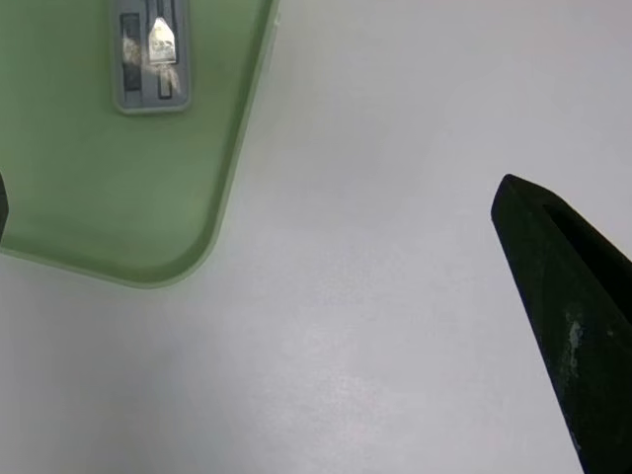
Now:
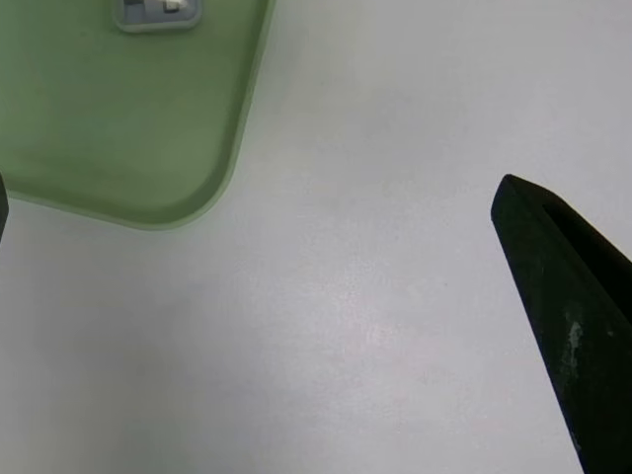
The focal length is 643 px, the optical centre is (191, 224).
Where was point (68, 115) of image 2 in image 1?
[71, 184]
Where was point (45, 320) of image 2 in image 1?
[44, 369]
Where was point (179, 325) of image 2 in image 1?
[166, 375]
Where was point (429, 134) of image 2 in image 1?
[389, 206]
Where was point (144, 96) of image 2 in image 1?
[139, 169]
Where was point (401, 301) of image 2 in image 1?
[367, 355]
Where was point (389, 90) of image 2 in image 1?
[354, 167]
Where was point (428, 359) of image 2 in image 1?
[392, 408]
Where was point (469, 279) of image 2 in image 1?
[427, 336]
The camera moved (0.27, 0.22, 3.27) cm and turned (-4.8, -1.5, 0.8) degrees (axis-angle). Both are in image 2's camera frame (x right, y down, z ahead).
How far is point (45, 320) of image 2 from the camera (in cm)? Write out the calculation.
Same point in image 1: (44, 369)
Lens distortion: small
Without the rotation = (44, 369) rotated by (4.8, 1.5, -0.8) degrees = (65, 315)
Shift in x = 65 − 45 = 20 px
Pixels from centre = 65 − 191 = -126 px
Depth = (focal length × move right − pixels from centre × move ahead) / shift = (643 × 0.27 − (-126) × 3.27) / 20 = (173.61 − (-412.02)) / 20 = 585.63 / 20 = 29.3 cm
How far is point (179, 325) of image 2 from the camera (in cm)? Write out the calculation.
Same point in image 1: (166, 375)
Lens distortion: small
Without the rotation = (166, 375) rotated by (4.8, 1.5, -0.8) degrees = (185, 319)
Shift in x = 185 − 179 = 6 px, too small to triangulate
Depth by eye ≈ 28.5 cm
